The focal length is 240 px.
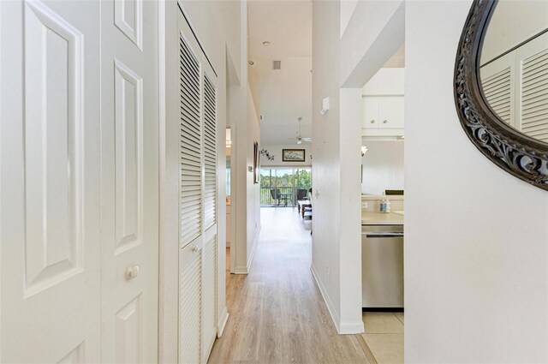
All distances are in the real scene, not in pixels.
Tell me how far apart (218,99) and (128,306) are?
1.54 m

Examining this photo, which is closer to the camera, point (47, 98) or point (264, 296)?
point (47, 98)

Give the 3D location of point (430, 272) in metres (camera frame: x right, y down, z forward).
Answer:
(0.61, 0.35, 0.94)

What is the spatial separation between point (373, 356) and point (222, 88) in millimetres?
2370

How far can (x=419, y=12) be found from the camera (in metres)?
1.00

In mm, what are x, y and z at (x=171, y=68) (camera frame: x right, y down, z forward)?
(-452, -499, 1076)

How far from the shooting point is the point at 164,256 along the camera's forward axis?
1.03 metres

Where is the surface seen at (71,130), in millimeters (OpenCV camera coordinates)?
(-493, -125, 594)

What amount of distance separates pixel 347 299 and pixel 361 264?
36 centimetres

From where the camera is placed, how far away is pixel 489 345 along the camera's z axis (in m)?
0.69

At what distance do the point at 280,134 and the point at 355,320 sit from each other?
27.9 ft

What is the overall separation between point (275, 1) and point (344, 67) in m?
2.05

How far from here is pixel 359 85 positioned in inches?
78.5

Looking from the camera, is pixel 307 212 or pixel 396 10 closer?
pixel 396 10

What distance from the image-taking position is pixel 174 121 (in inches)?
43.7

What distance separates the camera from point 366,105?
294cm

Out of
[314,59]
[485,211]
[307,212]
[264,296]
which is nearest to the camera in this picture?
[485,211]

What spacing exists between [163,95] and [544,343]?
1381 millimetres

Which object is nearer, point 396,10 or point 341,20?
point 396,10

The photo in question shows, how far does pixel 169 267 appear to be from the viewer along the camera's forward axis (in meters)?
1.07

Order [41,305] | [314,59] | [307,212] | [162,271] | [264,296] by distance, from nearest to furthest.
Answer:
[41,305] → [162,271] → [264,296] → [314,59] → [307,212]

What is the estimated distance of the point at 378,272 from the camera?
7.79 feet

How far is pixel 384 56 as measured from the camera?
1.56 metres
